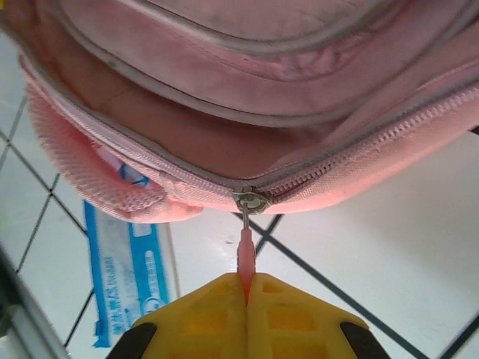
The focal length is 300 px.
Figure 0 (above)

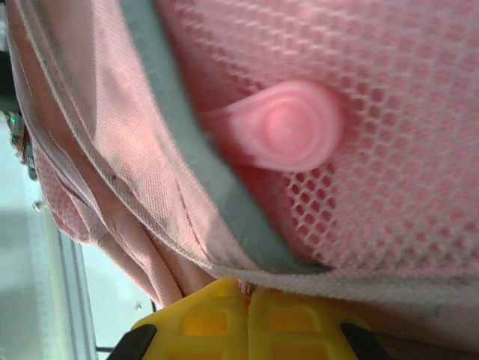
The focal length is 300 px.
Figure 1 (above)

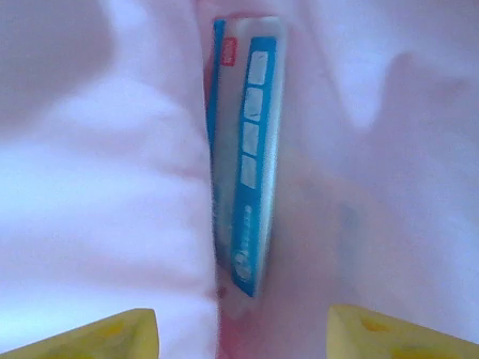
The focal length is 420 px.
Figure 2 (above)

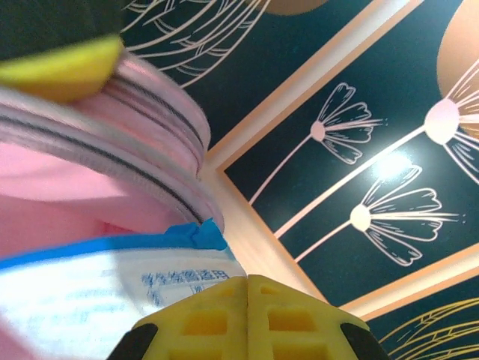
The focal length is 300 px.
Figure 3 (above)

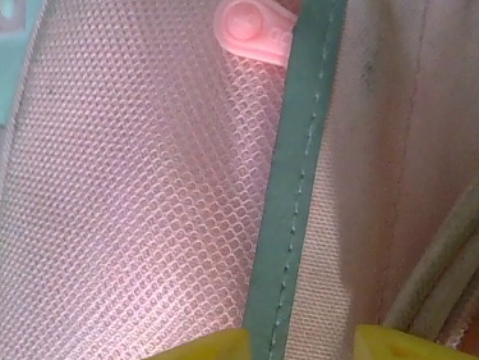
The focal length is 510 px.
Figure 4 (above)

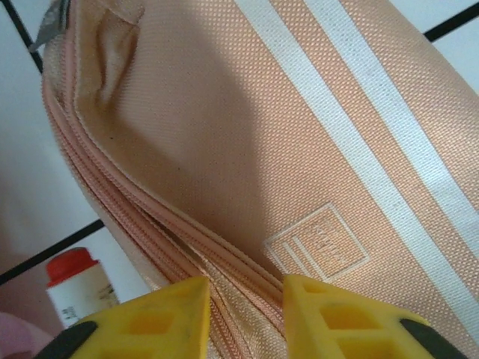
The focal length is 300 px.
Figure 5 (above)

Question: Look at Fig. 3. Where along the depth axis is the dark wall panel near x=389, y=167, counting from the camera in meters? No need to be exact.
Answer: 0.42 metres

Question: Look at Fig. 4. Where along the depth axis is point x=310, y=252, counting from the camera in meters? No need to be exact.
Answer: 0.09 metres

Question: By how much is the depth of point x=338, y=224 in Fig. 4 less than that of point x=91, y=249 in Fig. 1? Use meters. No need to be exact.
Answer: 0.16 metres

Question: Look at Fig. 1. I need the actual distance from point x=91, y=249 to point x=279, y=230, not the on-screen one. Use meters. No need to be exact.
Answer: 0.24 metres

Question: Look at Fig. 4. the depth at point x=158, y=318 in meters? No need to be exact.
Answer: 0.11 metres

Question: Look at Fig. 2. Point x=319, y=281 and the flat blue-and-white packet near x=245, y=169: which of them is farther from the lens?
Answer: The flat blue-and-white packet near x=245, y=169

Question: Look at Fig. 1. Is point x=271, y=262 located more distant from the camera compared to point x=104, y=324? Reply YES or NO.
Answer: NO

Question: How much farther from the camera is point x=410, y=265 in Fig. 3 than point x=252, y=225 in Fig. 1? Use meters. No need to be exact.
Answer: 0.39 metres

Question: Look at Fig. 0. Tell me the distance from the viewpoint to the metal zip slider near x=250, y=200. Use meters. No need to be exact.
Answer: 0.10 metres

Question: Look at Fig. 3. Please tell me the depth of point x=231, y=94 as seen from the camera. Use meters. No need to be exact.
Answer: 0.47 metres

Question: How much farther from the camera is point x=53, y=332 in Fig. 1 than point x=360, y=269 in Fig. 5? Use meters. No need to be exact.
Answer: 0.21 metres

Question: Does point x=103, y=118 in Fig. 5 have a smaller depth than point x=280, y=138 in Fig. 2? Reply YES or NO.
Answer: YES

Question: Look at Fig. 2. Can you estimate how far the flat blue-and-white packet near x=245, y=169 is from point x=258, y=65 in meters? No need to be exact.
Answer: 0.06 metres

